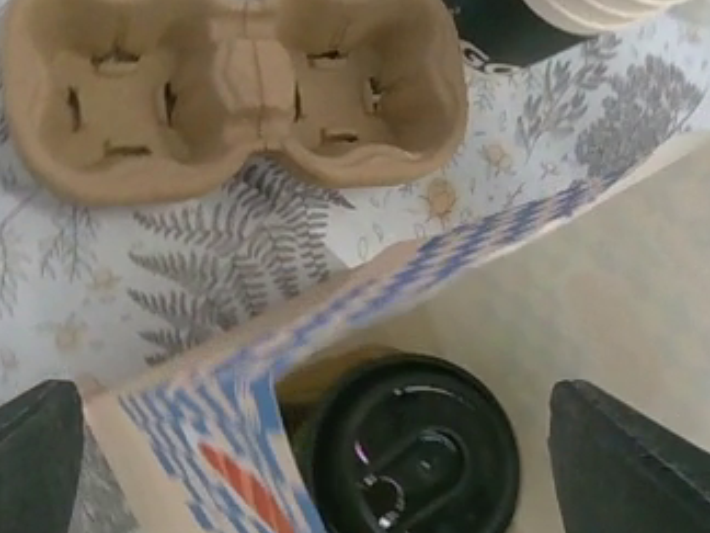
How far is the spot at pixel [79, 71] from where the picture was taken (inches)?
17.2
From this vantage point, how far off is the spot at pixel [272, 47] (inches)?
17.0
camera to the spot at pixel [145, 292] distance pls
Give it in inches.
17.7
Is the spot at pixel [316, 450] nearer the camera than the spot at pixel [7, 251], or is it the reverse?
spot at pixel [316, 450]
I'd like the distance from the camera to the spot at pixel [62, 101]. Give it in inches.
16.5
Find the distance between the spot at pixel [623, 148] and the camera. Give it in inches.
22.5
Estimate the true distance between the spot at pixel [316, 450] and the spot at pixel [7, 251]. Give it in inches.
7.1
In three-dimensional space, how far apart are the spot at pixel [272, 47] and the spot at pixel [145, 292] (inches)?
5.1
